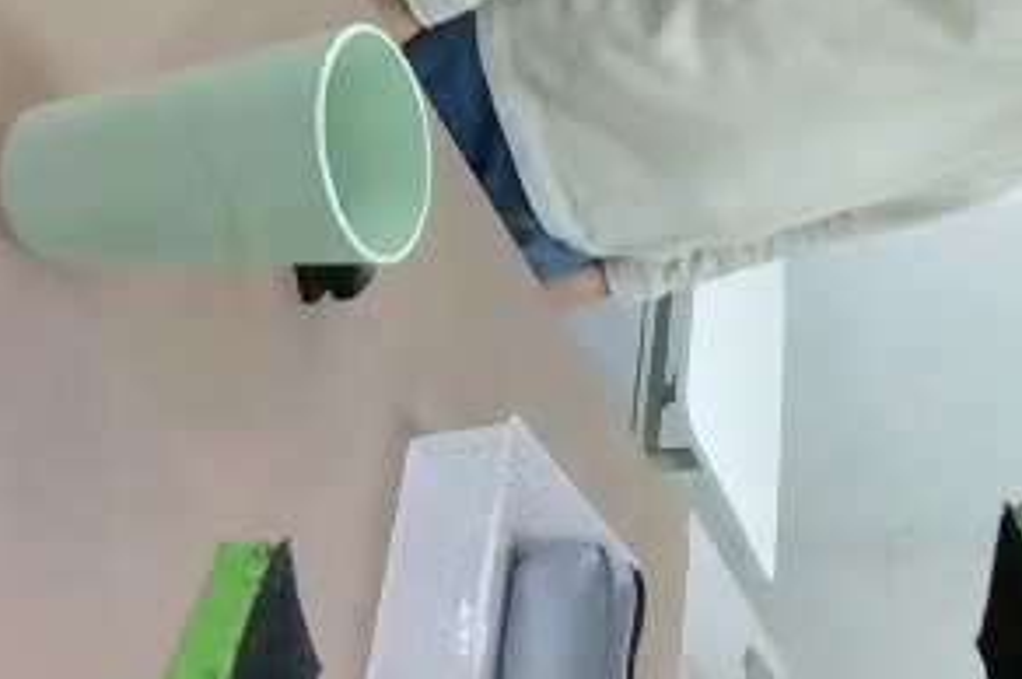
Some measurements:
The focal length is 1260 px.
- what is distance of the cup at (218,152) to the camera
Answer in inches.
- 16.9 inches
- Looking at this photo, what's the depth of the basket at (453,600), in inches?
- 28.6 inches
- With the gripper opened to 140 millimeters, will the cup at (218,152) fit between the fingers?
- yes
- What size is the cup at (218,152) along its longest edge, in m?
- 0.173 meters
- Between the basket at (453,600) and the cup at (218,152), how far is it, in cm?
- 39.4 centimeters
